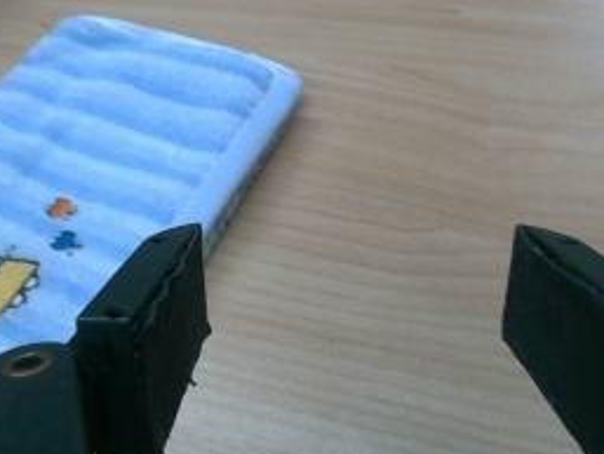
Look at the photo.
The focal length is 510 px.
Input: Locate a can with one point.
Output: I can't see the can here.
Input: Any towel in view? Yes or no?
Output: Yes
